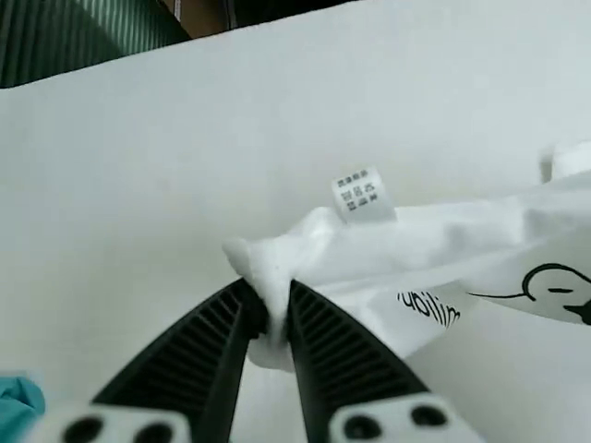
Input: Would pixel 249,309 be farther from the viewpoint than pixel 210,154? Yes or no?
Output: No.
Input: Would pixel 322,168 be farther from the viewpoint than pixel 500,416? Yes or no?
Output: Yes.
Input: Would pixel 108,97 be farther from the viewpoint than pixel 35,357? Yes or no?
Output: Yes.
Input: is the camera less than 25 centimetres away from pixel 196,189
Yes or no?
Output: No.
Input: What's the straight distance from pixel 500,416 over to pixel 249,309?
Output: 26.9 centimetres.
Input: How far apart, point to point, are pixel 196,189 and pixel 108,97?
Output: 16.6 centimetres.
